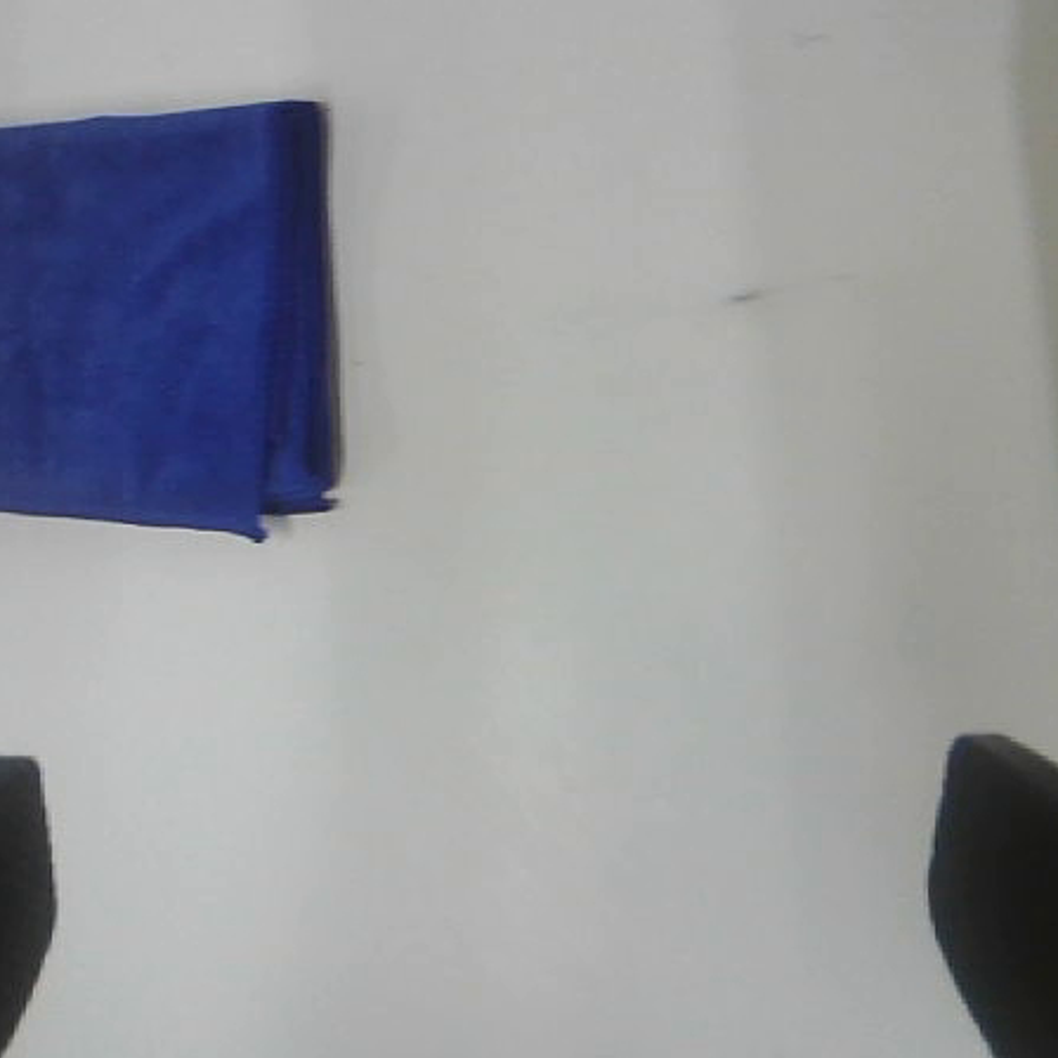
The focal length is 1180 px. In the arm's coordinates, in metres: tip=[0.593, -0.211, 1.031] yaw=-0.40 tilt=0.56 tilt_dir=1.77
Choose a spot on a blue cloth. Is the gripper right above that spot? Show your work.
Blue cloth: pixel (128, 270)
Spot straight below the gripper: (750, 694)
Offset right in the picture ≈ -0.228 m
Offset up in the picture ≈ 0.158 m
Picture right, in the arm's axes = (cos(yaw), sin(yaw)) = (cos(-0.40), sin(-0.40)) = (0.921, -0.389)
Picture up, in the arm's axes = (-sin(yaw), cos(yaw)) = (0.389, 0.921)
Move = offset right * picture right + offset up * picture up = -0.228 * (0.921, -0.389) + 0.158 * (0.389, 0.921) = (-0.149, 0.234) m
Goal = tip + move = (0.593, -0.211) + (-0.149, 0.234) = (0.444, 0.023) m
Length of the move = sqrt((-0.149)^2 + 0.234^2) = 0.277 m
Lined up (within 0.02 m)? 0.277 >= 0.02, so no
